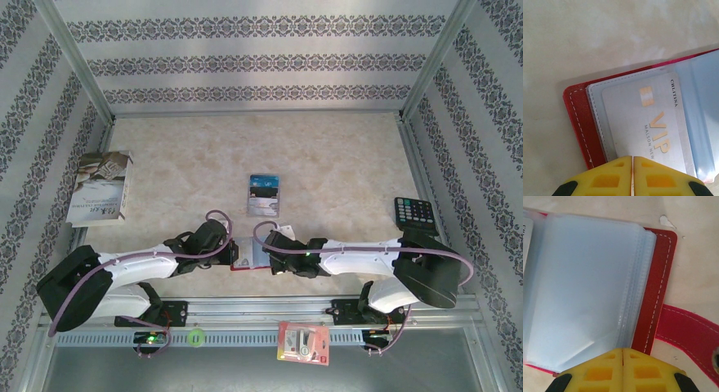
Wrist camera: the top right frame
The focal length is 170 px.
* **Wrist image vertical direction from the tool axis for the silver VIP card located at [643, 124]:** Up.
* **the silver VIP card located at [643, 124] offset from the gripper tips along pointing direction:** 0.016 m.
